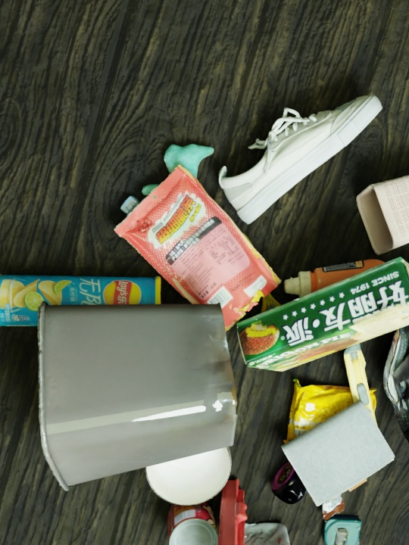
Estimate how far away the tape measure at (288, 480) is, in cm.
99.6
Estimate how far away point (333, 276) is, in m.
0.944
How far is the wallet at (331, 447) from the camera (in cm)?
96.7
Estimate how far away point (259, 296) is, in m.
0.961
